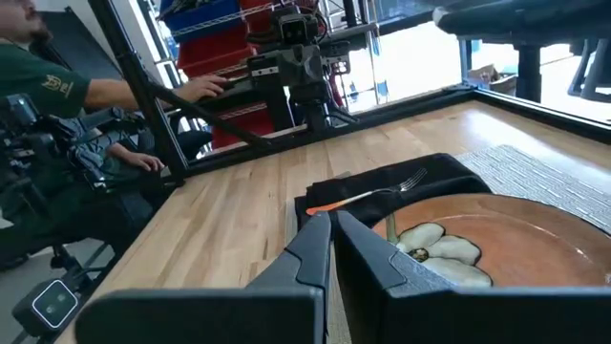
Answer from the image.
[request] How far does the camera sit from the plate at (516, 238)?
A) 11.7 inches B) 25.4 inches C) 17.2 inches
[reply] A) 11.7 inches
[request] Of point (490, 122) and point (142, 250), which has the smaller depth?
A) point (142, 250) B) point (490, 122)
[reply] A) point (142, 250)
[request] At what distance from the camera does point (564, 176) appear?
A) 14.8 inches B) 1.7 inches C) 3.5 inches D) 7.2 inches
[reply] A) 14.8 inches
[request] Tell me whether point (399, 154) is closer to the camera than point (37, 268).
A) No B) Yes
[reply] B) Yes
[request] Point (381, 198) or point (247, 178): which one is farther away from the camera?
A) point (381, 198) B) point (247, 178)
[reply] B) point (247, 178)
